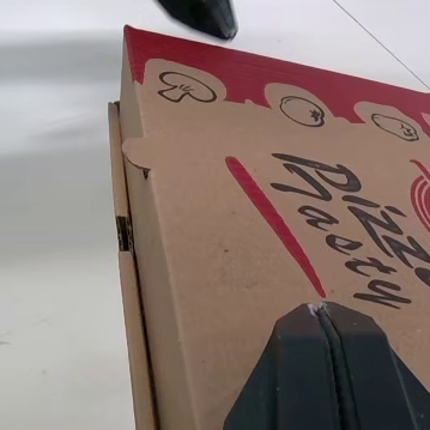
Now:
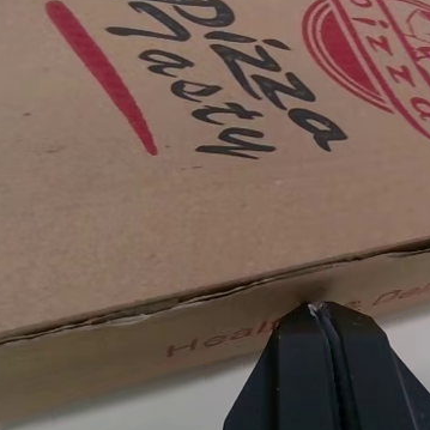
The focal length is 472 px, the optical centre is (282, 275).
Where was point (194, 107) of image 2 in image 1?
[345, 258]
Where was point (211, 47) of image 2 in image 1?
[348, 208]
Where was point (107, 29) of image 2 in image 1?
[271, 184]
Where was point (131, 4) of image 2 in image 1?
[285, 165]
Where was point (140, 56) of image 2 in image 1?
[299, 211]
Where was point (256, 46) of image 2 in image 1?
[381, 211]
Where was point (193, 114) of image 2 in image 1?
[346, 265]
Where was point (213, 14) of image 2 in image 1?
[345, 181]
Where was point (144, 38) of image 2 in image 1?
[299, 195]
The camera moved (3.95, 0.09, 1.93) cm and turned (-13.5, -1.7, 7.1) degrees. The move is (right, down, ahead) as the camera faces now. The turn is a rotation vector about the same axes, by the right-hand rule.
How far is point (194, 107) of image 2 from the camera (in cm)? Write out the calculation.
Same point in image 1: (345, 258)
Lens distortion: small
Corrected for the turn = (345, 258) rotated by (13.5, 1.7, -7.1) degrees = (352, 134)
Shift in x = 352 − 194 = 158 px
Pixels from centre = 352 − 282 = 70 px
Depth = (focal length × move right − pixels from centre × move ahead) / shift = (472 × 3.95 − 70 × 1.93) / 158 = (1864.4 − 135.1) / 158 = 1729.3 / 158 = 10.9 cm
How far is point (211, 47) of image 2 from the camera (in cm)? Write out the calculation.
Same point in image 1: (348, 208)
Lens distortion: small
Corrected for the turn = (348, 208) rotated by (13.5, 1.7, -7.1) degrees = (351, 79)
Shift in x = 351 − 211 = 140 px
Pixels from centre = 351 − 282 = 69 px
Depth = (focal length × move right − pixels from centre × move ahead) / shift = (472 × 3.95 − 69 × 1.93) / 140 = (1864.4 − 133.17) / 140 = 1731.23 / 140 = 12.4 cm
